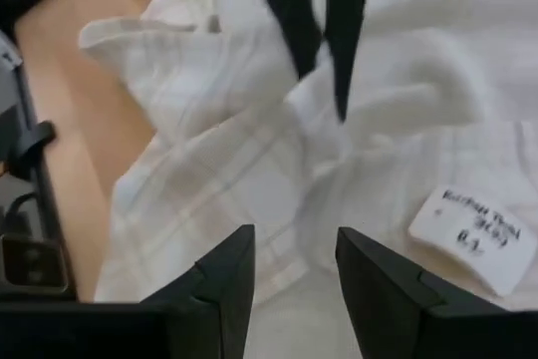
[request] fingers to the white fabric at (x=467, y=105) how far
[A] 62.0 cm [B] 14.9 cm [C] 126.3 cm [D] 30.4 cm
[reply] [B] 14.9 cm
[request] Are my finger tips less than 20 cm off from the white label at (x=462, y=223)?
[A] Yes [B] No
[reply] [A] Yes
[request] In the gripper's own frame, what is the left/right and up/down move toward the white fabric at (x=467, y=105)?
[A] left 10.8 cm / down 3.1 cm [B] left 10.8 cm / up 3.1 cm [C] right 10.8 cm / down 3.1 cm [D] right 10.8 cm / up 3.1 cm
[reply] [D] right 10.8 cm / up 3.1 cm
